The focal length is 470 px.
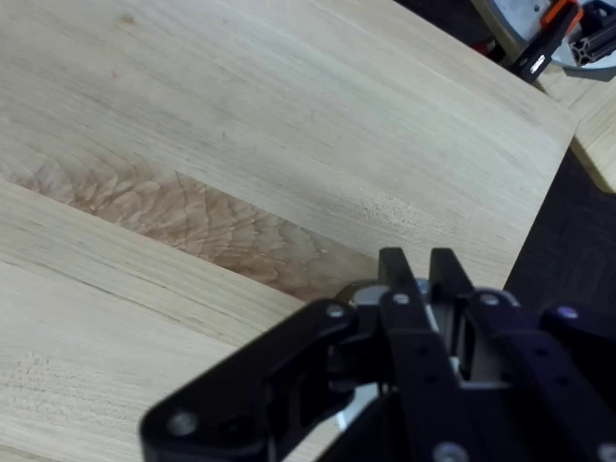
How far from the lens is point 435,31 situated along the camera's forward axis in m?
0.29

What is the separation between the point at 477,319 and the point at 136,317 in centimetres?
22.1

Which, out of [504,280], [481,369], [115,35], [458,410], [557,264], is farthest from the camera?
[557,264]

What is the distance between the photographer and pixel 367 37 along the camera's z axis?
11.31 inches

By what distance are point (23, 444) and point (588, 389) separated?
307 mm

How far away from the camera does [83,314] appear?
279 millimetres

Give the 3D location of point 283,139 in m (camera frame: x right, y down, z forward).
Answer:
(-0.015, -0.055, 0.286)

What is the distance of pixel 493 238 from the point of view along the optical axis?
1.039 feet

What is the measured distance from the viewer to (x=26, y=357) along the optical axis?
0.28 m

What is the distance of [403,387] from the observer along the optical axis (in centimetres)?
8.5

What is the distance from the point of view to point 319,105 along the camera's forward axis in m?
0.29

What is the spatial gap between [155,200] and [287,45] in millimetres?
119

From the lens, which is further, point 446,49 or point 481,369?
point 446,49

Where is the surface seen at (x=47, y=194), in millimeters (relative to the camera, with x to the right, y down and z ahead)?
(-143, -20, 268)

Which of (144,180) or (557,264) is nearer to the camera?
(144,180)

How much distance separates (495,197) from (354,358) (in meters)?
0.23

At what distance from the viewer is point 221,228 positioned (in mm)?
286

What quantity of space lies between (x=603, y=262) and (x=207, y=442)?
1.51 metres

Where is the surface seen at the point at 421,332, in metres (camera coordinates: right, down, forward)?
(0.025, 0.022, 0.103)

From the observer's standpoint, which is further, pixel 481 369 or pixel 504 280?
pixel 504 280

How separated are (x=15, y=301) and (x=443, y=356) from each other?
261mm

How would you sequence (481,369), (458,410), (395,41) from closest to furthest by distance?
(458,410) < (481,369) < (395,41)

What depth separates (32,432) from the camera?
0.923 ft
